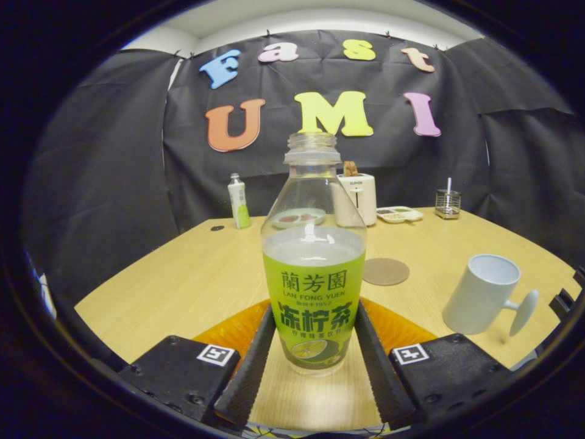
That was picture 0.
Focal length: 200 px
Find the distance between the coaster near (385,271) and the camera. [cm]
about 29.5 centimeters
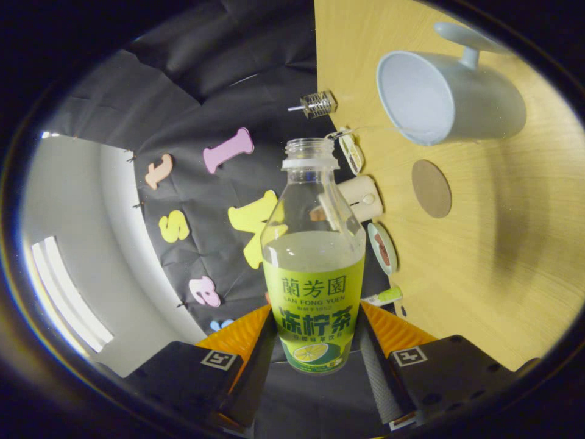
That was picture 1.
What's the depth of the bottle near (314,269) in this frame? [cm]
about 8.6 centimeters
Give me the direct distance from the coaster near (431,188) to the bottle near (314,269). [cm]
about 28.0 centimeters
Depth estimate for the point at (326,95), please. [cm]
about 48.4 centimeters
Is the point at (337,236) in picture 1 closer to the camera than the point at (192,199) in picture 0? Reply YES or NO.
YES
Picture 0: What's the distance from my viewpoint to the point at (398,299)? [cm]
about 21.9 centimeters
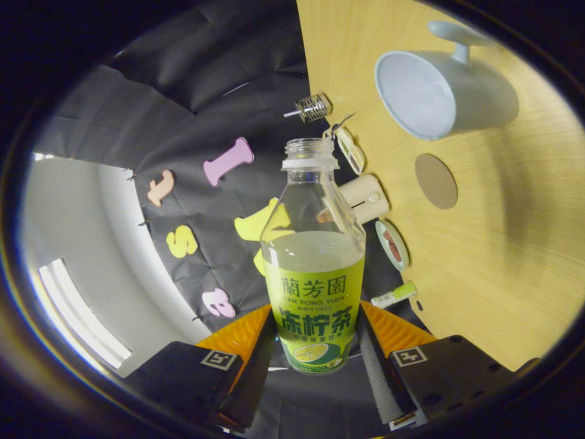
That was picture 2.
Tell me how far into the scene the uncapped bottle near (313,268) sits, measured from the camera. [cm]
about 8.6 centimeters
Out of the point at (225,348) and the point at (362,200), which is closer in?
the point at (225,348)
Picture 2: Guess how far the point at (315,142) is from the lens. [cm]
about 9.3 centimeters
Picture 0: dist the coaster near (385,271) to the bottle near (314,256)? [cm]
about 26.8 centimeters
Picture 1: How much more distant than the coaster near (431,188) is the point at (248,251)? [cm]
about 68.5 centimeters
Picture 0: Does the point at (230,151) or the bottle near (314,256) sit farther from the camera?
the point at (230,151)
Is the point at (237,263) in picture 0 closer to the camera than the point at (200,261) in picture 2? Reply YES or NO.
YES
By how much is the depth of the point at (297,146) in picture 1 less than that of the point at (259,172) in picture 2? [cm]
77.0 centimeters
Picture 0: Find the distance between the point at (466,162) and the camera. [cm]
about 66.5 centimeters
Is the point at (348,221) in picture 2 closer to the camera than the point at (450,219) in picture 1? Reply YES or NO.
YES
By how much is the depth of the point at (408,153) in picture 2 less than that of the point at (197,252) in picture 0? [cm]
19.5 centimeters
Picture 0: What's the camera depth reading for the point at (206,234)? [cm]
about 68.5 centimeters
